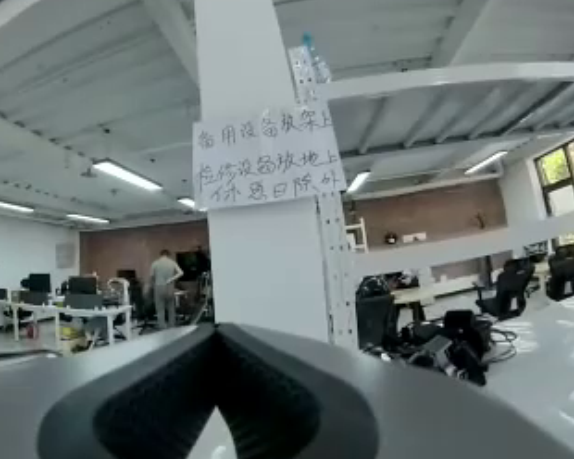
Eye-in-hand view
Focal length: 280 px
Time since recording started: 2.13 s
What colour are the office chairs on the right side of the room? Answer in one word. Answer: Black
Pick the farther one: the surface at (x=78, y=132) or the surface at (x=313, y=278). Answer: surface at (x=78, y=132)
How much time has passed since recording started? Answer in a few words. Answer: 2.13 s
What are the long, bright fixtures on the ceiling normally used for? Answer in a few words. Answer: Lighting the room
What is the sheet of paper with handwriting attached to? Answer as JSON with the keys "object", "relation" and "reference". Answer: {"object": "handwritten paper", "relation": "on", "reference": "white pillar"}
